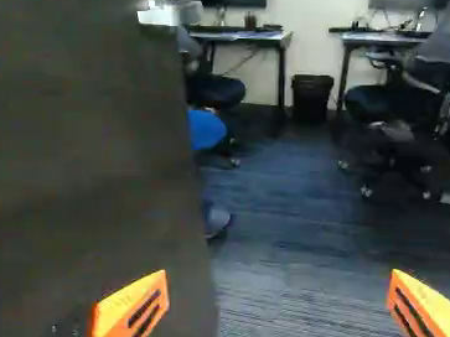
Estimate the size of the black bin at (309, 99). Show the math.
Real size ~ 31.1 cm
Edges: (293, 99), (327, 99)
Size in the image = 327 - 293 = 34 px
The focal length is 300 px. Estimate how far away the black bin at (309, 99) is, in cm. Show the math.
Distance from the camera = focal length * real size / size in the image = 300 * 31.1 / 34 = 274.4 cm
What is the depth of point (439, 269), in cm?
134.6
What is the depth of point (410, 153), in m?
2.233
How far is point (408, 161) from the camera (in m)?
2.122
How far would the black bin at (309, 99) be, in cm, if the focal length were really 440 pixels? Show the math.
Distance from the camera = focal length * real size / size in the image = 440 * 31.1 / 34 = 402.5 cm
